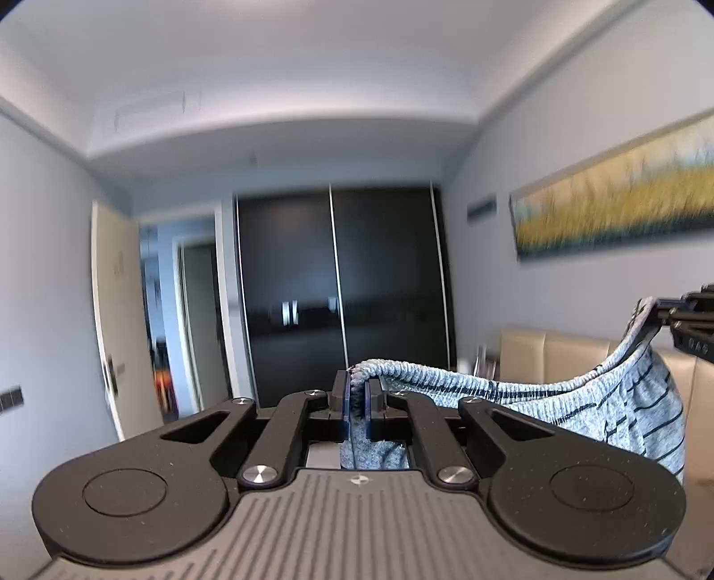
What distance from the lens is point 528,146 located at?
62.16 inches

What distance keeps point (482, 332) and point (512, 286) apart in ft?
1.807

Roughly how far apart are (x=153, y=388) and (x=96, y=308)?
1019 millimetres

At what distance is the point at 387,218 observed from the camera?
9.005 feet

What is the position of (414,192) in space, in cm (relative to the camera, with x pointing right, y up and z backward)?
(47.7, 92.0, -278.9)

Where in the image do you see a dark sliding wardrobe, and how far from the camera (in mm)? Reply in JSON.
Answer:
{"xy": [339, 290], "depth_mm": 2693}

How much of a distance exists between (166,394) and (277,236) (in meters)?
2.560

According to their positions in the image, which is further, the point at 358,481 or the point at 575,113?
the point at 575,113

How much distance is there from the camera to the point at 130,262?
2167mm

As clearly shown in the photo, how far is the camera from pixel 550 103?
130.3 centimetres

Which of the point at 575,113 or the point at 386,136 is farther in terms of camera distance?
the point at 386,136

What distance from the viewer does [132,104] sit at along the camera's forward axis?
4.852ft

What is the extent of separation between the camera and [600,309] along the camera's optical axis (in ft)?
4.093

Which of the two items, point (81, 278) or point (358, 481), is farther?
point (81, 278)

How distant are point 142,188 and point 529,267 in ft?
9.633

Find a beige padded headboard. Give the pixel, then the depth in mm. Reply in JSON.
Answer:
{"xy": [558, 353], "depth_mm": 1452}

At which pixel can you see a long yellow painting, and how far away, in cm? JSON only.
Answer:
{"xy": [625, 201], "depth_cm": 100.7}

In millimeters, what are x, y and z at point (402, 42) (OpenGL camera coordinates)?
(247, 1465, -1488)

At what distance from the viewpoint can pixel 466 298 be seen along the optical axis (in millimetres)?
2626

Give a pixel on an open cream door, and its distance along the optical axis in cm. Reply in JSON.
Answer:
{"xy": [118, 321], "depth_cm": 190.6}

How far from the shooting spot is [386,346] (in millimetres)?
2754
